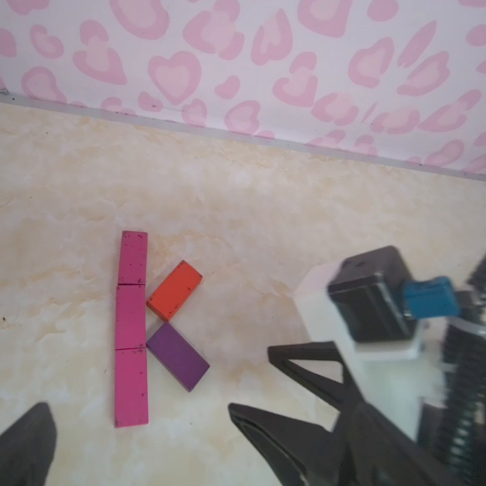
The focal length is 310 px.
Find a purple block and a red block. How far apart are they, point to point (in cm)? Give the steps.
Purple block: at (177, 357), depth ≈ 30.0 cm
Red block: at (175, 290), depth ≈ 33.2 cm
Gap in the image plane ≈ 5.6 cm
Depth gap = 33.2 − 30.0 = 3.2 cm
Total distance = √(gap in the image plane² + depth gap²) = √(5.6² + 3.2²) = 6.4 cm
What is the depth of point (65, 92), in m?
0.46
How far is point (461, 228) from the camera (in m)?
0.48
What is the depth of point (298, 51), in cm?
41.5
